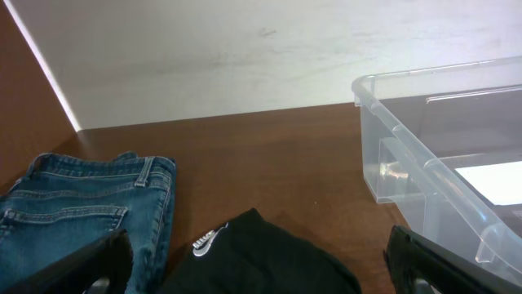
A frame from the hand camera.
**Looking at a transparency of this image from its reverse side, is the container at (x=441, y=113) to the left or right?
a. right
b. left**
b

**Splitting the photo into two halves along a vertical line through the gripper, is the white logo at (x=201, y=245) missing from the left or right part?
a. left
b. right**
b

